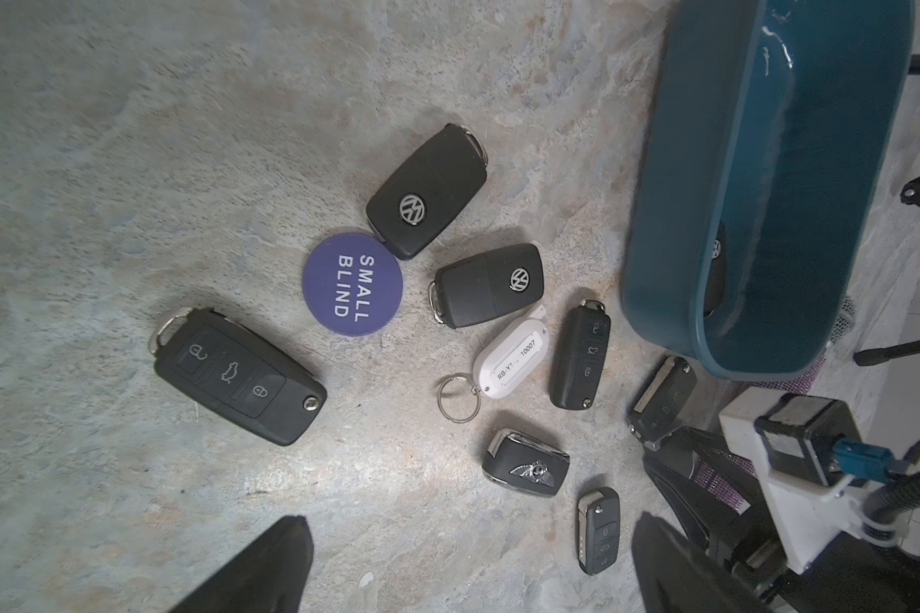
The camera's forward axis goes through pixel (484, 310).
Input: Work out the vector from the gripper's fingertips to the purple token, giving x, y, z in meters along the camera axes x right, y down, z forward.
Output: (-0.058, -0.072, 0.075)
